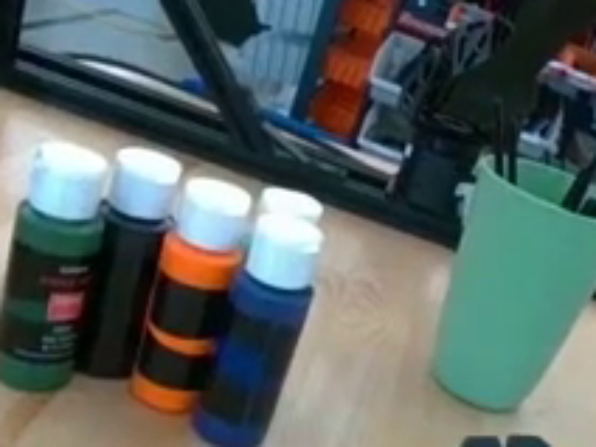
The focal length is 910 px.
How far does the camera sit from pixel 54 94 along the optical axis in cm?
75.6

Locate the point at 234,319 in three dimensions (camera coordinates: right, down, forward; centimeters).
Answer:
(-2.5, 3.9, 37.7)

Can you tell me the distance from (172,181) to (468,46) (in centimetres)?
33.8

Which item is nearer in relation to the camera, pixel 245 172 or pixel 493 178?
pixel 493 178

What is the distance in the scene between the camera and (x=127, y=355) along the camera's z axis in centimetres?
41.6

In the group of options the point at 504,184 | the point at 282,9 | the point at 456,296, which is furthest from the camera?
the point at 282,9

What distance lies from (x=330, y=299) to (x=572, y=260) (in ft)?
0.564

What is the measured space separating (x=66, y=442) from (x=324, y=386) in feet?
0.470

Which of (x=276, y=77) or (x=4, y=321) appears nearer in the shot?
(x=4, y=321)

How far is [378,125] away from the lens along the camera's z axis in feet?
7.607

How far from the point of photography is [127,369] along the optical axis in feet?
1.375

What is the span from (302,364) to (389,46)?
6.768ft

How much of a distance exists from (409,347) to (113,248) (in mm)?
209

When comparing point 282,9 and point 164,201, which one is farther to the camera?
point 282,9

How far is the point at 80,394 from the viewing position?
1.312 feet

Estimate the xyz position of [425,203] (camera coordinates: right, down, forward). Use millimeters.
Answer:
(102, -15, 718)

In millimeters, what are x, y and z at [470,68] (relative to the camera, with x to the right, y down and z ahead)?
(123, -108, 648)

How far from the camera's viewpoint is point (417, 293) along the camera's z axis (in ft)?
2.010

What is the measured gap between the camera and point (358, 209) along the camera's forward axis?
0.725 metres

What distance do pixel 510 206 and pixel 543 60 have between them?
0.212m

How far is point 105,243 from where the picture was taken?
39.3 cm

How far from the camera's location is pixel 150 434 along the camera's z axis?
1.267 feet

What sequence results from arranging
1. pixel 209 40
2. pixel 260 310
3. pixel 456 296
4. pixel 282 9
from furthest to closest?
pixel 282 9
pixel 209 40
pixel 456 296
pixel 260 310
